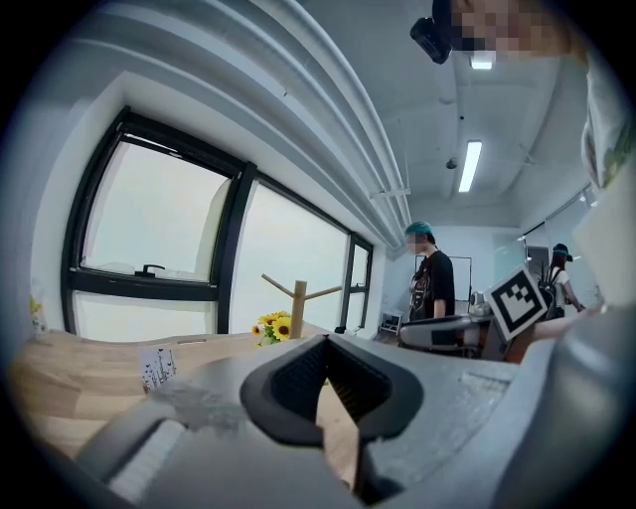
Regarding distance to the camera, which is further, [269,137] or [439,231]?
[439,231]

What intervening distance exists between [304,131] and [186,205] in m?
0.903

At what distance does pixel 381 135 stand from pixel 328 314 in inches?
75.66

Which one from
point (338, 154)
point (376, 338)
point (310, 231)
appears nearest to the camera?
point (338, 154)

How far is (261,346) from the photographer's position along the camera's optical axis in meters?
0.484

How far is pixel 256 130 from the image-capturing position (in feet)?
2.149

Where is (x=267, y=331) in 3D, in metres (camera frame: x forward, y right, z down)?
(0.490, -0.198, 0.264)

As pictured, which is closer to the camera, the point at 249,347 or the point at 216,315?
the point at 249,347

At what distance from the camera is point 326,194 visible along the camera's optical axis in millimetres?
1261

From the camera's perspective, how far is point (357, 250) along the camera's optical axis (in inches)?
96.17

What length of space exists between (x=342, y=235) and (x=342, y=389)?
82.18 inches

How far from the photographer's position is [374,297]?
2.762 m

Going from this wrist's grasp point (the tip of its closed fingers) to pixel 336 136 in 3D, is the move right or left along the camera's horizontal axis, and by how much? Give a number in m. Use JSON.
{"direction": "right", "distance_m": 0.081}

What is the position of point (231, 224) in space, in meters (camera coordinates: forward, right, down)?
(0.832, -0.568, -0.212)

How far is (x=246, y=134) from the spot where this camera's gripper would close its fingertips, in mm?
1008

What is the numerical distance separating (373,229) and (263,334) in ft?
6.831

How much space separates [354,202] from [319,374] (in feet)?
5.775

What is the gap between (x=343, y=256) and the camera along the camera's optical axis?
2.144 m

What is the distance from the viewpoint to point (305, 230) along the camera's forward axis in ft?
4.941

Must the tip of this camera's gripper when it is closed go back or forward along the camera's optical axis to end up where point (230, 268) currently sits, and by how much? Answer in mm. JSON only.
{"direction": "forward", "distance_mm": 728}

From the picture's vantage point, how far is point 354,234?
2.231m

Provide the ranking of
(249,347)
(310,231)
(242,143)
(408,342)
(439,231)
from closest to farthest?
(408,342)
(249,347)
(242,143)
(310,231)
(439,231)

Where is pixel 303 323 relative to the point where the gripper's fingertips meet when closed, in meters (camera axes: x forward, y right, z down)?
(0.848, -0.137, 0.387)

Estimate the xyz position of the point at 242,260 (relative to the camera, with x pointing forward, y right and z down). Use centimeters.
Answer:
(100.1, -57.3, 1.9)

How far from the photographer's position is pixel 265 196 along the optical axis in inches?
44.08

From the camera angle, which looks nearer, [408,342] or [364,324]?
[408,342]

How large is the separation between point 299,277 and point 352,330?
1.689 metres
